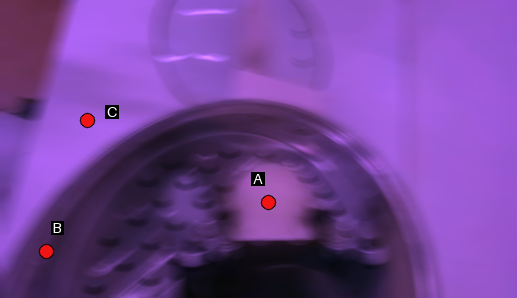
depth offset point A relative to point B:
0.07 metres
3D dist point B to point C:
0.26 metres
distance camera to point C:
0.37 metres
